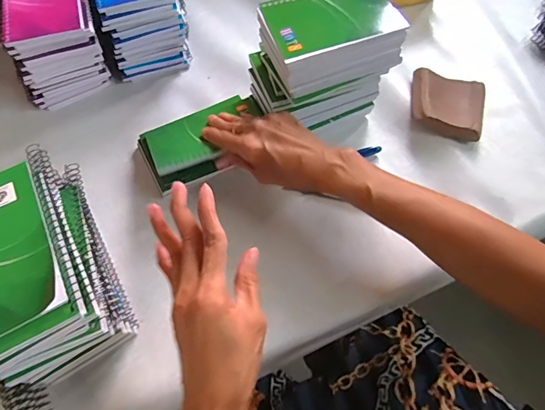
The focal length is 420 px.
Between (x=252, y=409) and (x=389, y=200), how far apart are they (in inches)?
14.94

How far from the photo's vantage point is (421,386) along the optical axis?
0.56 metres

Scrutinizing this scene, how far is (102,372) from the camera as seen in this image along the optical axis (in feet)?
1.29

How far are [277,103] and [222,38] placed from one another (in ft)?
0.61

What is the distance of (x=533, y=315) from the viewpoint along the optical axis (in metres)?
0.35

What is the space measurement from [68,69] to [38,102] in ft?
0.21

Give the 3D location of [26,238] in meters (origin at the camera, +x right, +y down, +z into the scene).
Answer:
(-0.190, 0.024, 0.326)

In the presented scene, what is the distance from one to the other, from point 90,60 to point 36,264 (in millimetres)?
267

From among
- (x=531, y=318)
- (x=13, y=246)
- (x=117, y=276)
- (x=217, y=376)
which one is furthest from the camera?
(x=117, y=276)

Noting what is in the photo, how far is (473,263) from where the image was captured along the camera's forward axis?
14.44 inches

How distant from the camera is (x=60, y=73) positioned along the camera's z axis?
47.2 centimetres

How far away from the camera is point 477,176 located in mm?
487

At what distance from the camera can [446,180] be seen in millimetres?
478

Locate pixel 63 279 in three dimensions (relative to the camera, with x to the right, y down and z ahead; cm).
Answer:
(-15.5, 5.2, 31.7)

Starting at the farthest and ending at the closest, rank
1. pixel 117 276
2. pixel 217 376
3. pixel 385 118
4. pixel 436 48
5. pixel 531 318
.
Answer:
pixel 436 48, pixel 385 118, pixel 117 276, pixel 531 318, pixel 217 376

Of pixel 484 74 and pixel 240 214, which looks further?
pixel 484 74

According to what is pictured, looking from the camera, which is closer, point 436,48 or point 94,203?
point 94,203

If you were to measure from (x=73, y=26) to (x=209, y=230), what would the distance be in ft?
0.96

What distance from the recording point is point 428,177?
1.583ft

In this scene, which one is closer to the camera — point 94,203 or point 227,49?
point 94,203

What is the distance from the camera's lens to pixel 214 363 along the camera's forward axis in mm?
292

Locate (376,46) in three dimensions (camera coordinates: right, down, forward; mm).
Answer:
(104, -161, 407)

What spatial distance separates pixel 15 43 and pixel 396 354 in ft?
1.98
